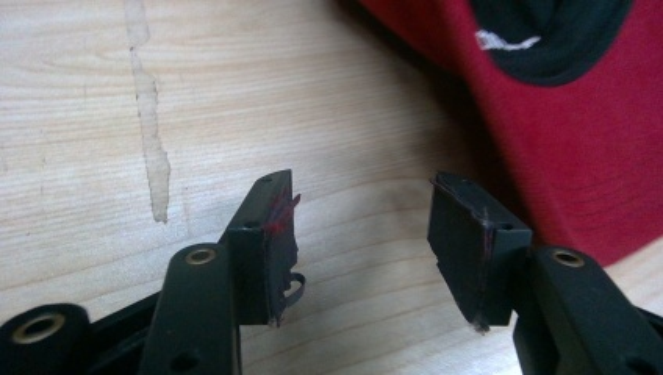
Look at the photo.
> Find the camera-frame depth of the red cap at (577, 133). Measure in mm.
about 158 millimetres
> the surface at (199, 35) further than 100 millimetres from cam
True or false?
true
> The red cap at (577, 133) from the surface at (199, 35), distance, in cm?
about 18.9 centimetres
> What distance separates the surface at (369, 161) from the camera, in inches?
about 5.7 inches
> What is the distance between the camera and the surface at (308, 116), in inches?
about 6.0 inches
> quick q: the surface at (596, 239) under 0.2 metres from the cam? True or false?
true
